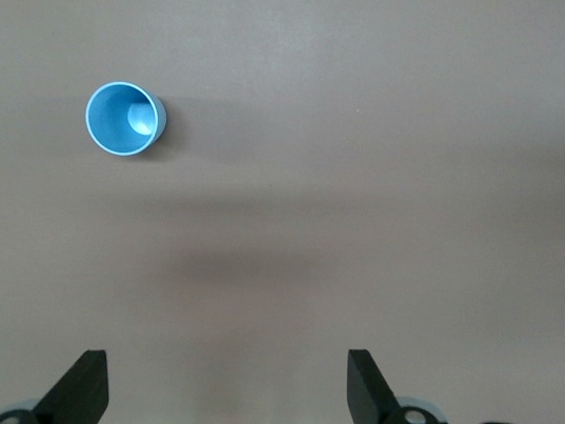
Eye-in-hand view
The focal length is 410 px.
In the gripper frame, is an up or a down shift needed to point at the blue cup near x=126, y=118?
Up
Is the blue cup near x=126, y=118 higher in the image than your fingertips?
Yep
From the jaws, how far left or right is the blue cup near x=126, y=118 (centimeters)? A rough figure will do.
Left 16 cm
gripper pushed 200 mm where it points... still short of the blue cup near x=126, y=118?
Yep
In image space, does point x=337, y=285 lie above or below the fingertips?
Above
